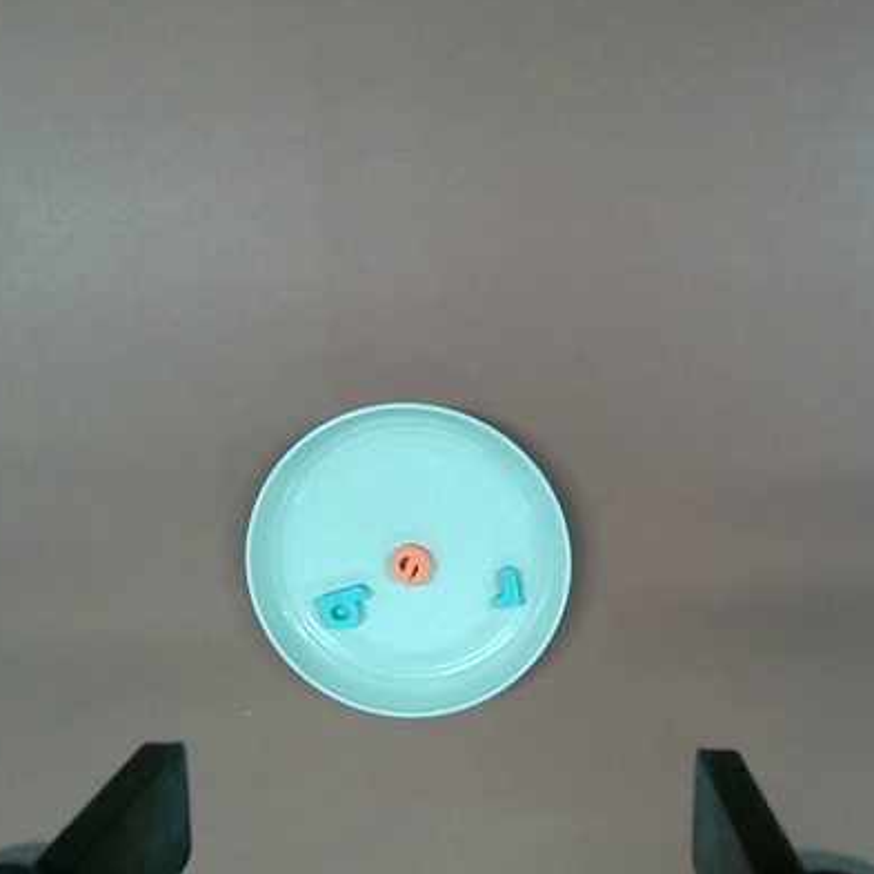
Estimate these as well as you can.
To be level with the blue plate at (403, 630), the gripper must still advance 38 cm.
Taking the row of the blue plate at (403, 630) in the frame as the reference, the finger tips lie below it.
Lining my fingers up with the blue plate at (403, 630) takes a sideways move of 5 cm left.
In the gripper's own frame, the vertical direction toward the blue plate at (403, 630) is down.
